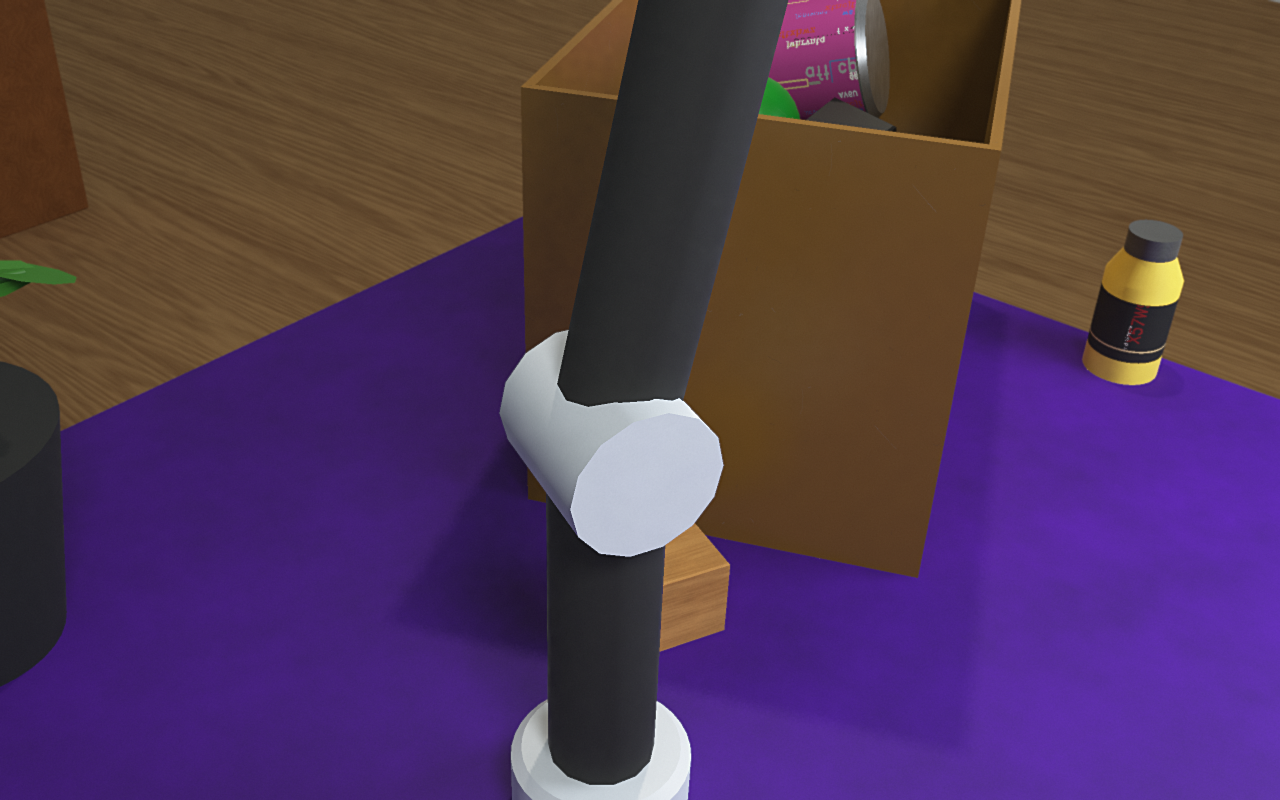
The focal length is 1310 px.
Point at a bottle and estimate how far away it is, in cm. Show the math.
Pixel: (1136, 305)
Edges: (1115, 382), (1158, 221)
Apparent span = sqrt((1158 - 1115)**2 + (382 - 221)**2) = 167 px
Actual span ~ 9.8 cm
Distance = focal length * actual span / apparent span = 1310 * 9.8 / 167 = 76.9 cm
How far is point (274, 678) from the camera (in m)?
0.566
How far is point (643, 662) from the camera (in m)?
0.454
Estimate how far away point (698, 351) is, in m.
0.602
